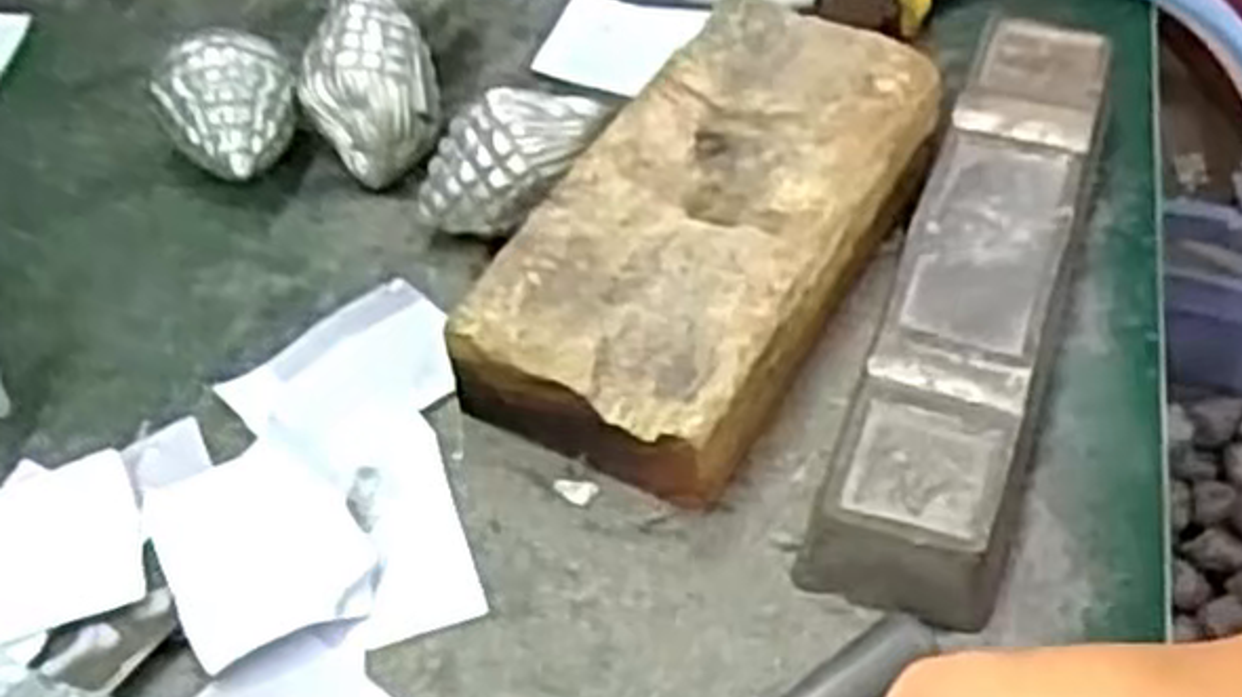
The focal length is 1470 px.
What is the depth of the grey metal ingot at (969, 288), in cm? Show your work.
Edges: (1059, 26), (887, 611)
True size ≈ 20.1 cm
Size in pixels = √((1059 − 887)² + (611 − 26)²) = 610 px
Depth = focal length × true size / size in pixels = 1470 × 20.1 / 610 = 48.4 cm
